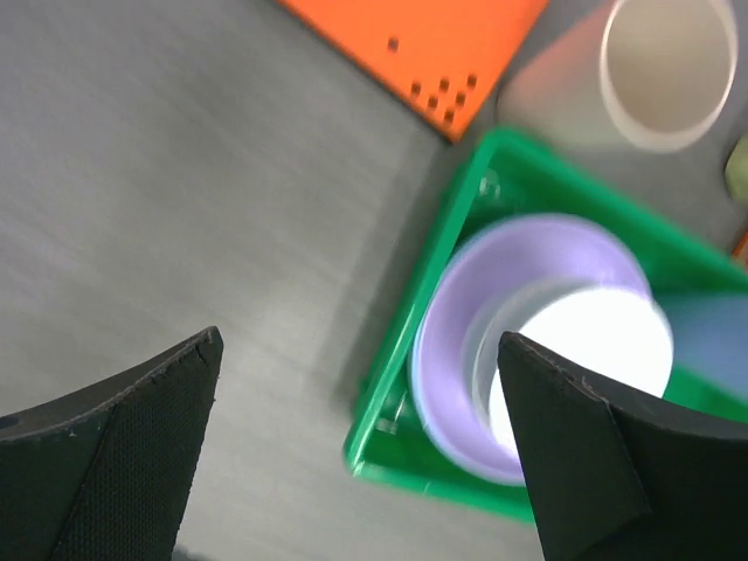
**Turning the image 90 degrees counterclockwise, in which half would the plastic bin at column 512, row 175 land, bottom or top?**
top

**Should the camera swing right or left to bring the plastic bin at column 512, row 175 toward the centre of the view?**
right

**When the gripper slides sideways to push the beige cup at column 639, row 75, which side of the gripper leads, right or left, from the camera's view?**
right

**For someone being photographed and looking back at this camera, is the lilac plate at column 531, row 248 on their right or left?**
left

